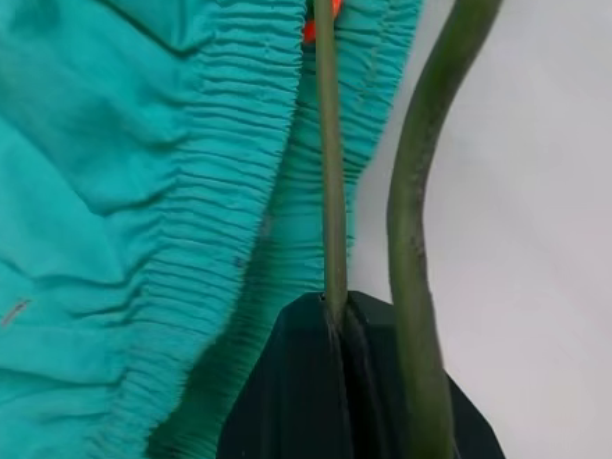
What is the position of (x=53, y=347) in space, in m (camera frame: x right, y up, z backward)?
(-0.052, -0.024, -0.109)

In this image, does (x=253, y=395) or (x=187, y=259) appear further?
(x=187, y=259)

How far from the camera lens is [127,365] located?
10.6 centimetres

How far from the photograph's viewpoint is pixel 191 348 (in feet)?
0.34

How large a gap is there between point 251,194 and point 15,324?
0.193 ft

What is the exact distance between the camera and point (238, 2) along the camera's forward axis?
0.349 ft

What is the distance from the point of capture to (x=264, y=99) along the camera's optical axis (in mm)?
106

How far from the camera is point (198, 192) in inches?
4.13

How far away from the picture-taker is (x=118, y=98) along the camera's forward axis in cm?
11.1

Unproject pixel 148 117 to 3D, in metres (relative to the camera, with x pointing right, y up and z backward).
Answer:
(-0.032, 0.023, -0.112)

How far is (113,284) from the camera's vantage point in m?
0.11

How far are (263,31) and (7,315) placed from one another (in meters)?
0.08

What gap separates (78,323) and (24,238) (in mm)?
23

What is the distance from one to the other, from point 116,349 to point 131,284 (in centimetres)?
1.4

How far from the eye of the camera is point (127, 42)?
0.11 metres

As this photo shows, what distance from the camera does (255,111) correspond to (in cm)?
10.6

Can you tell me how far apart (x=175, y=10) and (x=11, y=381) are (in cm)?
8.6

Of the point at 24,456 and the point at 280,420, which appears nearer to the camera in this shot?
the point at 280,420

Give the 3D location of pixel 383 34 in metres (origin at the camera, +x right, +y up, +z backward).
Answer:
(0.016, 0.041, -0.118)

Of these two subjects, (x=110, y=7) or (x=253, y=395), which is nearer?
(x=253, y=395)

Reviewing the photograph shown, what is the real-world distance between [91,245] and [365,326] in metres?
0.07
